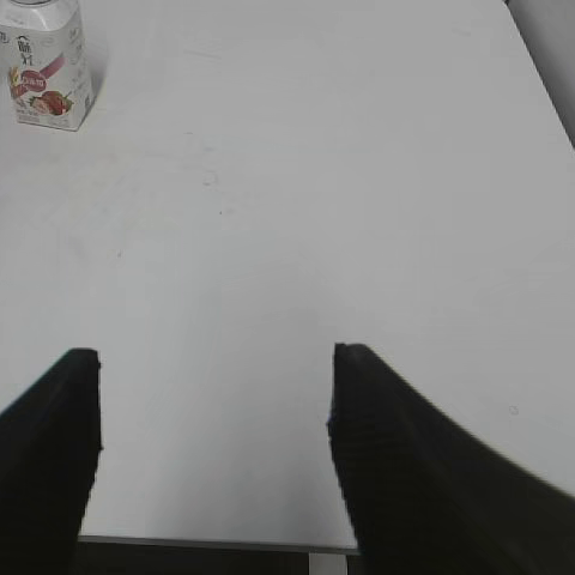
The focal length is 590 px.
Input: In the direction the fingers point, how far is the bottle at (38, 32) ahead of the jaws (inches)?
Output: About 14.0 in
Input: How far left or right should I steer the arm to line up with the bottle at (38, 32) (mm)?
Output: Left by 121 mm
